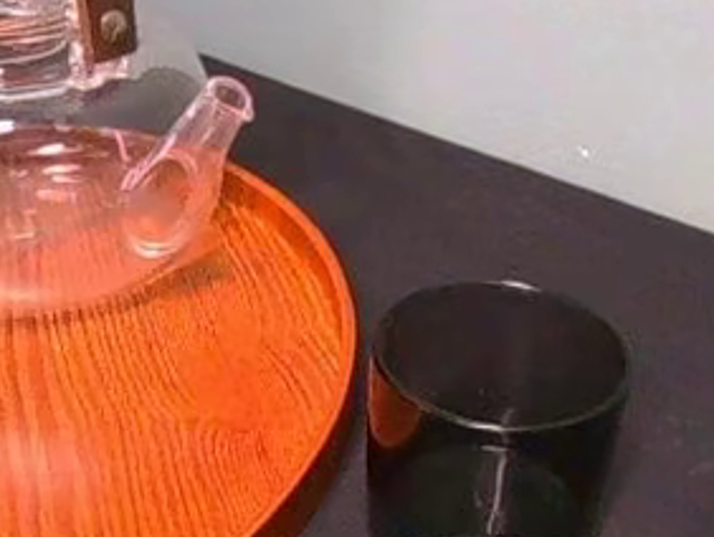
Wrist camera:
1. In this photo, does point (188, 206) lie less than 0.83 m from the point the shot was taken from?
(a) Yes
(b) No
(a) Yes
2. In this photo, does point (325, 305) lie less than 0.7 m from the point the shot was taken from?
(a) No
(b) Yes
(b) Yes
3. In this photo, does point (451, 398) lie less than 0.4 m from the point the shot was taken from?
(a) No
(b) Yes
(b) Yes
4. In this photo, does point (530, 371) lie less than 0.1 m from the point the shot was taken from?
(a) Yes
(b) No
(b) No
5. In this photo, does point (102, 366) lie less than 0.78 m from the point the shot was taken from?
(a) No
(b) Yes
(b) Yes
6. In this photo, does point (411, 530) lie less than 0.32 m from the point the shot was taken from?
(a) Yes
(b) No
(a) Yes
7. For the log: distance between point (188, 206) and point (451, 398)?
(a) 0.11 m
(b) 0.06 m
(a) 0.11 m
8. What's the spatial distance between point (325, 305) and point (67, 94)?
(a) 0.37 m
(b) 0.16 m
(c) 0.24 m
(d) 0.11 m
(d) 0.11 m
